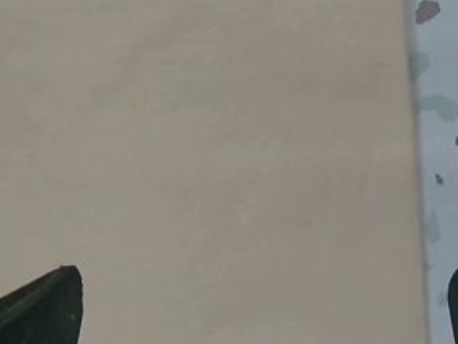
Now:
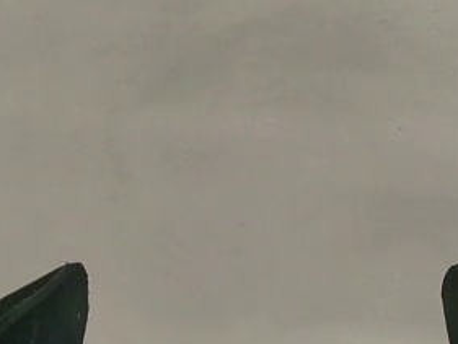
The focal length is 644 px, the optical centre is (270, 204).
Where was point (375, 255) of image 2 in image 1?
[300, 234]
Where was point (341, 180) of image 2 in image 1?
[253, 168]
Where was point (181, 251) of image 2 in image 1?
[133, 251]
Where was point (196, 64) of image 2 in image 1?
[111, 85]
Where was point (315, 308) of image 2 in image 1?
[258, 291]
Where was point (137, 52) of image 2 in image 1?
[64, 83]
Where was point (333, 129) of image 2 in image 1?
[235, 123]
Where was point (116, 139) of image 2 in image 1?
[63, 159]
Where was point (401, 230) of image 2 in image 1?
[318, 207]
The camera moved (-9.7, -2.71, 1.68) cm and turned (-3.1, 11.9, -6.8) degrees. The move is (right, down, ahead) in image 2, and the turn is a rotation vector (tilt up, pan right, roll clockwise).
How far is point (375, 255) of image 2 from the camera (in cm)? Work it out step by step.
In image 1: (300, 234)
Lens distortion: small
With the camera's turn undone = (300, 234) rotated by (3.1, -11.9, 6.8) degrees = (164, 195)
Shift in x = 164 - 375 = -211 px
Pixels from centre = 164 - 270 = -106 px
Depth = (focal length * move right - pixels from centre * move ahead) / shift = (644 * (-9.7) - (-106) * 1.68) / (-211) = (-6246.8 - (-178.08)) / (-211) = -6068.72 / (-211) = 28.8 cm
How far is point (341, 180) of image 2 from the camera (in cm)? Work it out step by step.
In image 1: (253, 168)
Lens distortion: small
With the camera's turn undone = (253, 168) rotated by (3.1, -11.9, 6.8) degrees = (123, 121)
Shift in x = 123 - 341 = -218 px
Pixels from centre = 123 - 270 = -147 px
Depth = (focal length * move right - pixels from centre * move ahead) / shift = (644 * (-9.7) - (-147) * 1.68) / (-218) = (-6246.8 - (-246.96)) / (-218) = -5999.84 / (-218) = 27.5 cm
